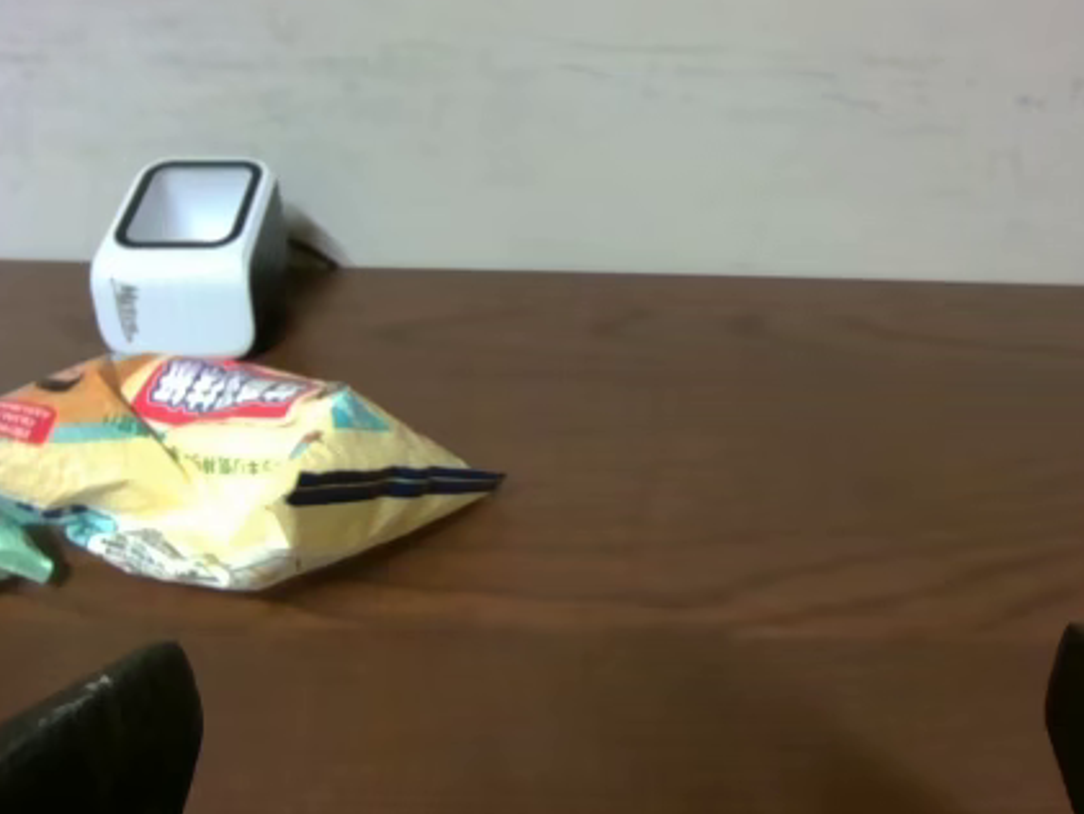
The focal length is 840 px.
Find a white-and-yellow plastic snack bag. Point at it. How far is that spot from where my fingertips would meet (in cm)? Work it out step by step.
Where the fingertips would meet: pixel (606, 715), depth ≈ 9.5 cm
White-and-yellow plastic snack bag: pixel (222, 472), depth ≈ 32.6 cm
Ahead = object depth − fingertip depth = 32.6 − 9.5 = 23.1 cm
Right of the fingertips ≈ -15.1 cm
Down from the fingertips ≈ -1.0 cm
Total distance = √(ahead² + right² + down²) = √(23.1² + (-15.1)² + (-1.0)²) = 27.6 cm
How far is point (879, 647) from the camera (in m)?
0.316
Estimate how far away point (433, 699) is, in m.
0.293
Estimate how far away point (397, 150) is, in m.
0.571
